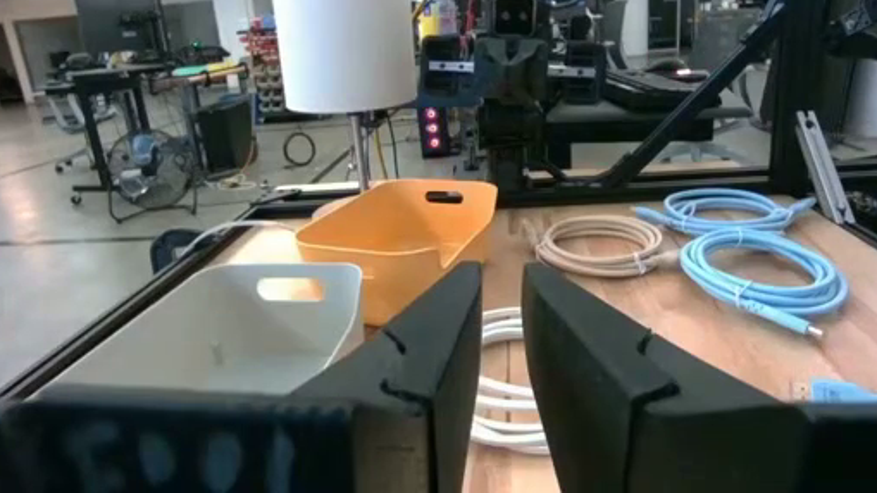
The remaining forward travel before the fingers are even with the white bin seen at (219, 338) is 25 cm.
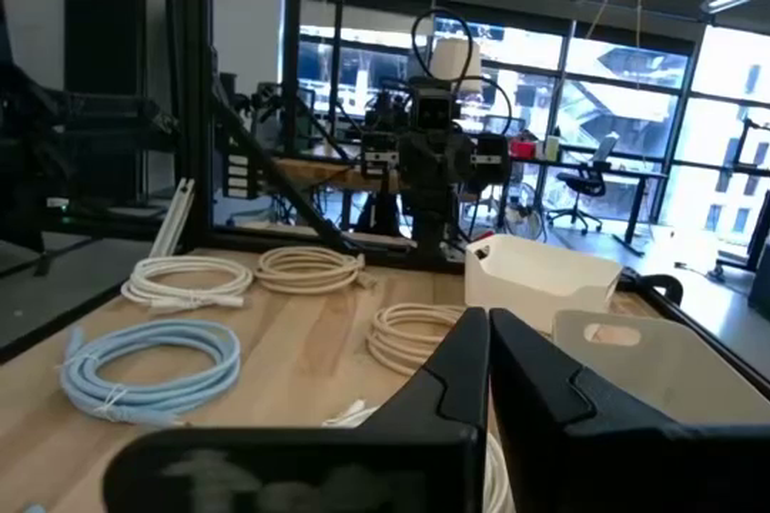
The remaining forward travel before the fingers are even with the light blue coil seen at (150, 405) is 20 cm.
